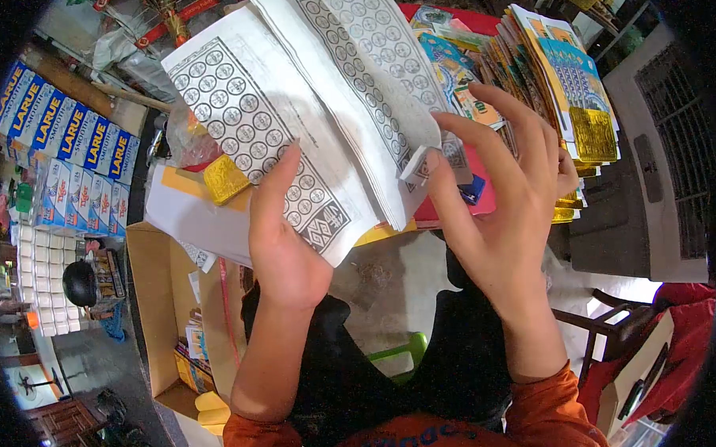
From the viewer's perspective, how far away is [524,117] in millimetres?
118

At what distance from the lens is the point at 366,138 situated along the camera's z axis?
160 millimetres

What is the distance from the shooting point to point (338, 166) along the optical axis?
0.560 feet

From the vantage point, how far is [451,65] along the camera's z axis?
0.911 ft

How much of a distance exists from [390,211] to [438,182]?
0.157 feet

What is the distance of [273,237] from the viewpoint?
0.469 feet

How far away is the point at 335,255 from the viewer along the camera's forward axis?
0.662ft

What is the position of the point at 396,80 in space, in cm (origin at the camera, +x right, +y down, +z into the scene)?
(2.9, -10.6, 15.8)

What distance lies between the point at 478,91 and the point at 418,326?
2.397ft

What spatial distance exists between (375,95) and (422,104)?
3.6 centimetres

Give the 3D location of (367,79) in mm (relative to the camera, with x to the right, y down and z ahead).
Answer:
(8, -108, 160)

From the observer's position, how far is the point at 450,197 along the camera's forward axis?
0.150 meters

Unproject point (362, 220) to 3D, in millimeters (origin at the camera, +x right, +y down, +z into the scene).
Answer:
(4, -3, 208)

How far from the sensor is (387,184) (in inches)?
7.02

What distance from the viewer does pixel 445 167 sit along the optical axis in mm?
152

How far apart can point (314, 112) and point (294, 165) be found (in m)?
0.038
